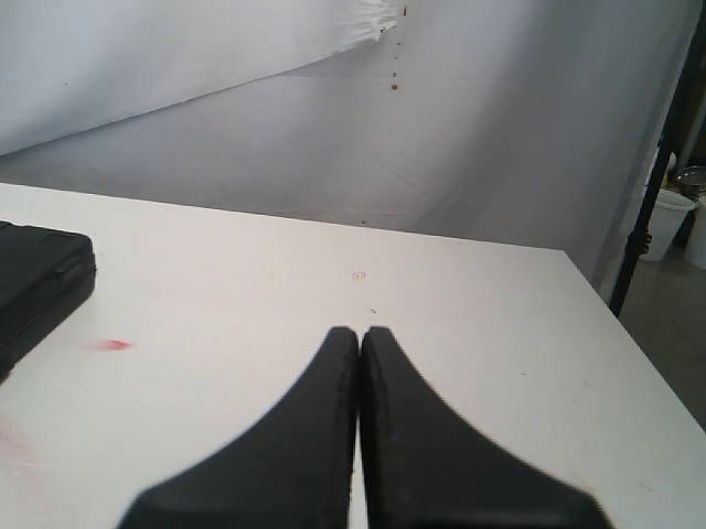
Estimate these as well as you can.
**Order the surface at column 338, row 298 and the white bucket near column 667, row 220 by distance to the camera: which is closest?
(a) the surface at column 338, row 298 (b) the white bucket near column 667, row 220**
(a) the surface at column 338, row 298

**What is the depth value of the case near column 39, row 277?
(a) 21.2 cm (b) 41.6 cm**
(b) 41.6 cm

**does the surface at column 22, row 366 exceed 73 cm in distance from the camera
(a) Yes (b) No**
(b) No

**how far away is the surface at column 169, row 190 from the camera in this shot
(a) 188.9 cm (b) 99.0 cm (c) 360.7 cm**
(b) 99.0 cm

**Measure the straight-line distance from the white bucket near column 667, row 220 to the surface at column 91, row 385.
(a) 82.8 cm (b) 267.8 cm (c) 181.1 cm (d) 122.4 cm**
(b) 267.8 cm

**For this image, determine the depth of the surface at column 91, row 385.
(a) 159.5 cm (b) 39.5 cm (c) 79.4 cm**
(b) 39.5 cm

**Of the surface at column 190, row 222 and the surface at column 299, row 327, which one is farther from the camera?
(a) the surface at column 190, row 222 (b) the surface at column 299, row 327**
(a) the surface at column 190, row 222

